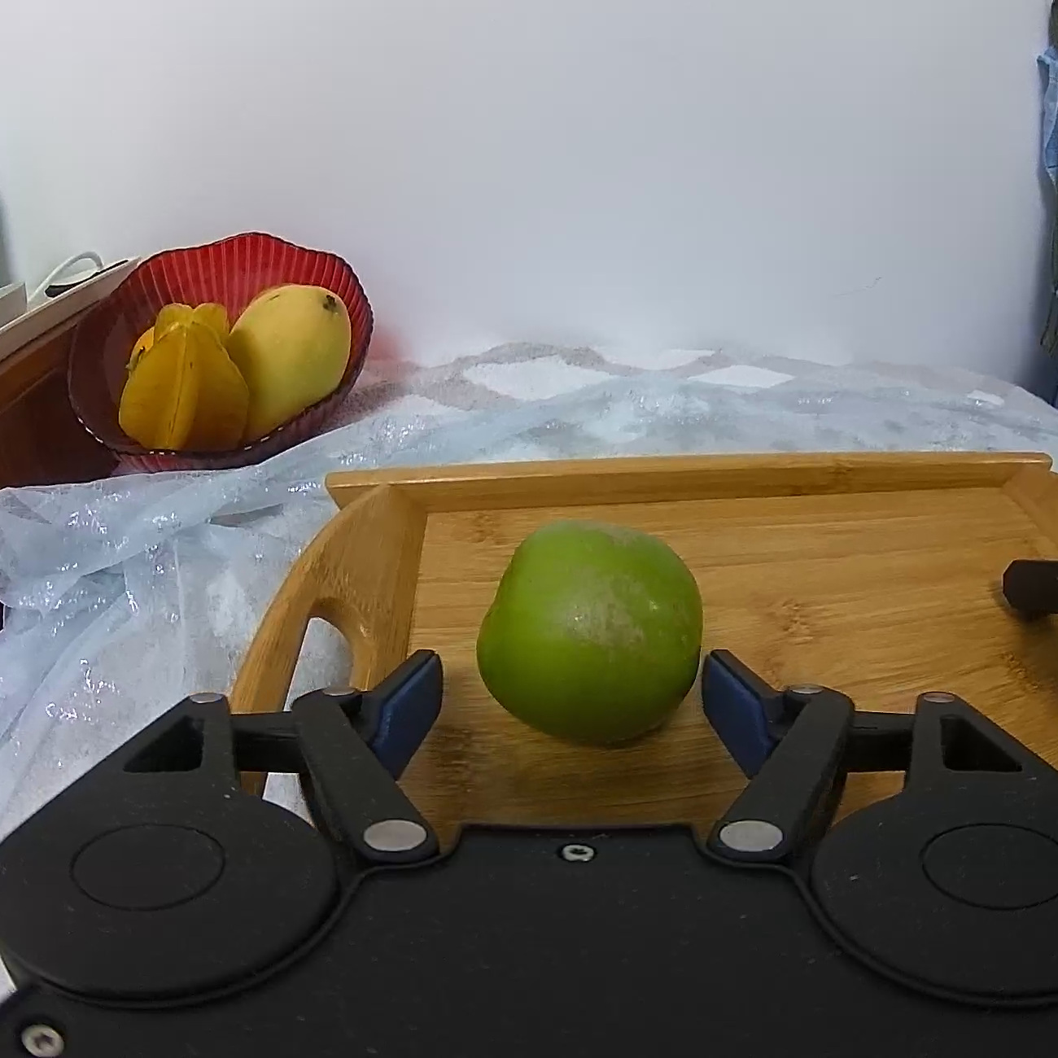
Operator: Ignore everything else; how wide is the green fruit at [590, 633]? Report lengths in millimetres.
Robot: around 49 millimetres
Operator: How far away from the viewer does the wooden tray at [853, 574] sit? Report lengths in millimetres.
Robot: around 220 millimetres
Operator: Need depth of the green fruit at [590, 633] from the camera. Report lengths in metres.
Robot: around 0.13 metres
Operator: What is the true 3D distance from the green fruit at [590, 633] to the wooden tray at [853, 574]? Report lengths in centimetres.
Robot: around 14 centimetres
